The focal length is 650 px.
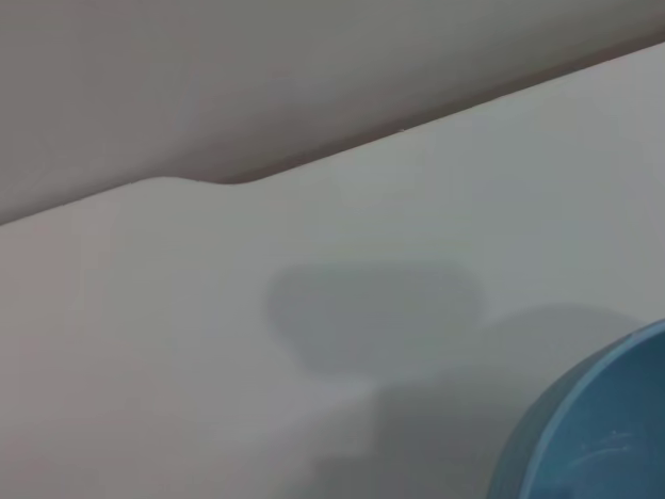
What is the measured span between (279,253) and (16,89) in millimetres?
142

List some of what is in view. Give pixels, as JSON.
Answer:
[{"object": "bowl", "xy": [601, 443]}]

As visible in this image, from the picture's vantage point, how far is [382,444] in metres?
0.285

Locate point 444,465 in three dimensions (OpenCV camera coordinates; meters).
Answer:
(0.048, 0.093, 0.280)

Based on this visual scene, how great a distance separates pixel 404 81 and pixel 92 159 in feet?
0.597

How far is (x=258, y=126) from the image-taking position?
0.372m

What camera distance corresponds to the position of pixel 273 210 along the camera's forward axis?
1.136ft

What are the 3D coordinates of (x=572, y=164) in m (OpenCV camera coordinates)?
(0.128, -0.045, 0.349)

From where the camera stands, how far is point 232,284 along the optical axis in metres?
0.327

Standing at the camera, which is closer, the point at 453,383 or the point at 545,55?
the point at 453,383

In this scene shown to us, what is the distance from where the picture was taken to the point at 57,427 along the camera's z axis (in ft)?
0.975

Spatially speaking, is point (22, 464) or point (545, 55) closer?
point (22, 464)

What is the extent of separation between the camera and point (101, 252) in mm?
339

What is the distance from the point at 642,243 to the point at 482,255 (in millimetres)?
78

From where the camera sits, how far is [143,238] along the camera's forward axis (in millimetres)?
342

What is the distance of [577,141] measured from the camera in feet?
1.170

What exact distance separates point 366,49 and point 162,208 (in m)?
0.139
